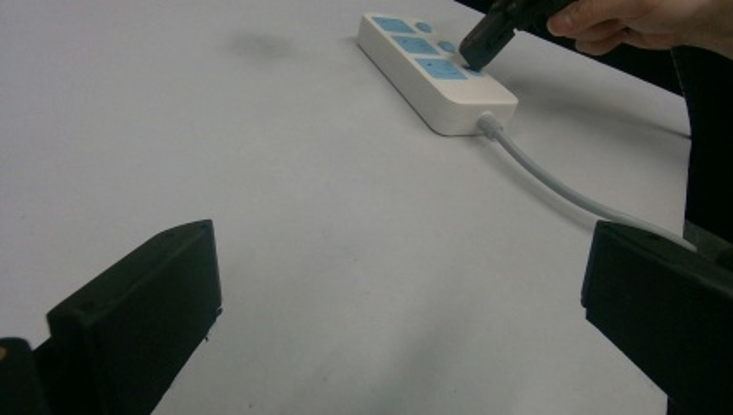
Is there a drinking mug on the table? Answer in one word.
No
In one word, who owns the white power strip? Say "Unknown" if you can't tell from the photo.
Unknown
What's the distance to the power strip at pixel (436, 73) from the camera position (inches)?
11.3 inches.
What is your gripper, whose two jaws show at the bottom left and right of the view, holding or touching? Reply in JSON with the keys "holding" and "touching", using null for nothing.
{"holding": null, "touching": null}
